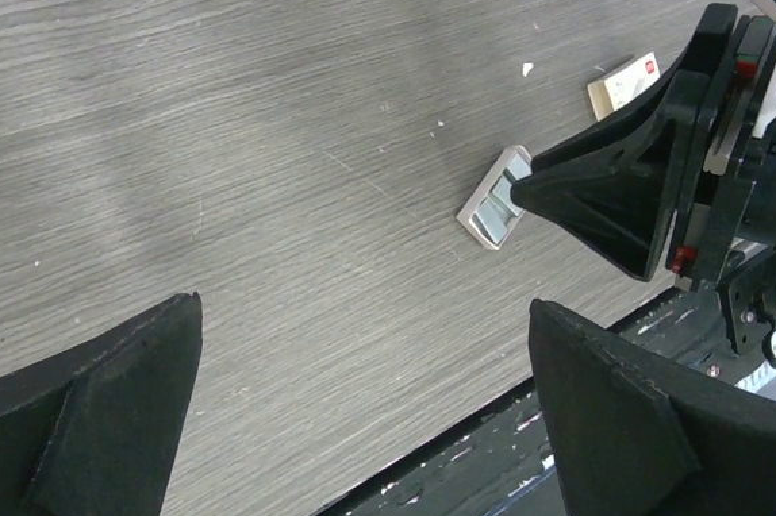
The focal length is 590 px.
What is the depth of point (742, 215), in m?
0.214
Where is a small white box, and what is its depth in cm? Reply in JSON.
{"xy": [629, 80], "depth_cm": 38.6}
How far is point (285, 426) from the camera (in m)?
0.307
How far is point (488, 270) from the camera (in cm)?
36.2
